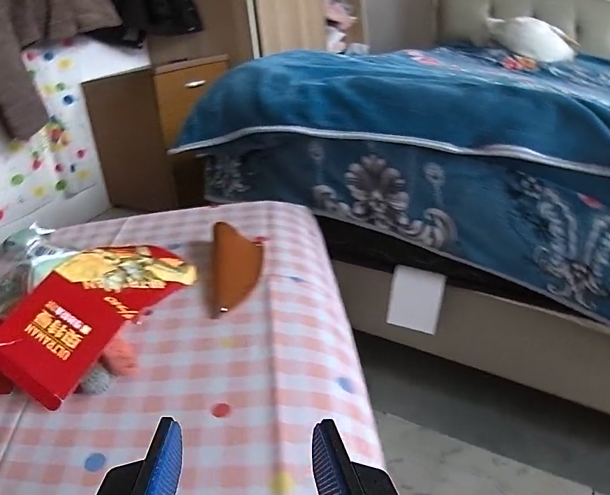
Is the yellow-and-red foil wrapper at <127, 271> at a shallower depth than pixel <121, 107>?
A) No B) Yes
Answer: B) Yes
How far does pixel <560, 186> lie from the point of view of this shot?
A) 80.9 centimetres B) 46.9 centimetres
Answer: B) 46.9 centimetres
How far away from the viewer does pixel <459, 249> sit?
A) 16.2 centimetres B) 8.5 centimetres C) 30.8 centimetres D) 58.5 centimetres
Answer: D) 58.5 centimetres
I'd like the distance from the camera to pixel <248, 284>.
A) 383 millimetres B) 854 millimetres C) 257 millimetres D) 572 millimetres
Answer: A) 383 millimetres
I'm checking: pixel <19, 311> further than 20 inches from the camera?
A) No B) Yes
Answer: A) No
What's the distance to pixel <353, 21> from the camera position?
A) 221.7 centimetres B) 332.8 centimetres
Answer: A) 221.7 centimetres
